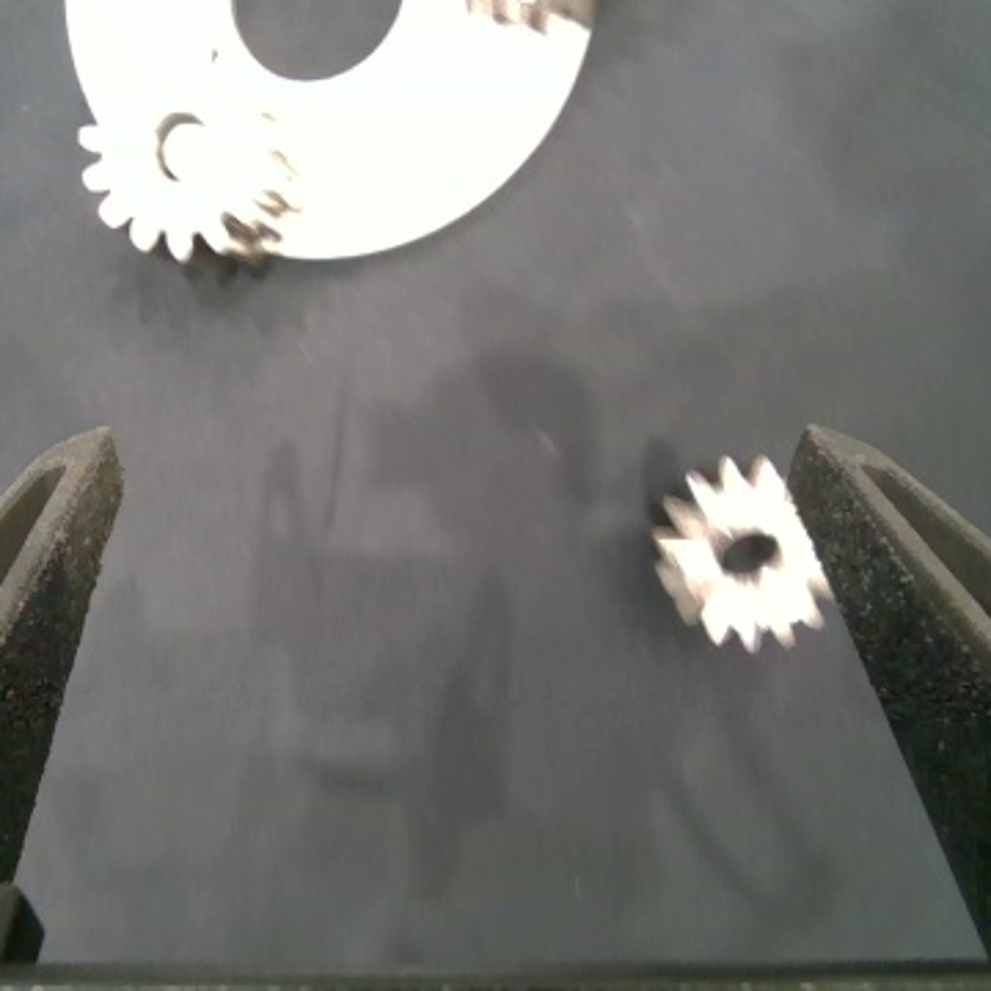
### Width across the larger gear seen at (183,188), please.
3.9 cm

### What distance separates the larger gear seen at (183,188) from the camera?
23.8 cm

### Using depth, how far is the larger gear seen at (183,188) from the smaller gear seen at (741,554)?
17.0 cm

### What's the distance to the smaller gear seen at (741,554) from the camera position?
20.9 cm

